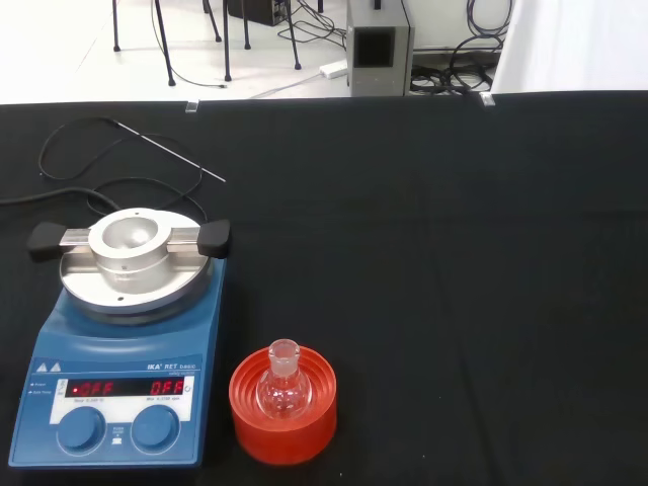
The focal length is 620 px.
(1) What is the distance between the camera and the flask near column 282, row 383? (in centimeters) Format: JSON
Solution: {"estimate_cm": 52.7}
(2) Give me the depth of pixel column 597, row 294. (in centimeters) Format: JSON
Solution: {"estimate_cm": 69.9}
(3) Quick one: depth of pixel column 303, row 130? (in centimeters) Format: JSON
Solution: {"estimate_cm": 97.5}
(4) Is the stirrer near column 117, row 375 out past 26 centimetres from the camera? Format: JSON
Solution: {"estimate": true}
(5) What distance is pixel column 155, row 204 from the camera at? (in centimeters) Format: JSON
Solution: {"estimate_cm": 82.6}
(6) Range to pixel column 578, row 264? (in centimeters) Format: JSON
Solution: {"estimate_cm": 73.6}
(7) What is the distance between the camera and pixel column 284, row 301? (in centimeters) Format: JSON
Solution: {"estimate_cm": 68.8}
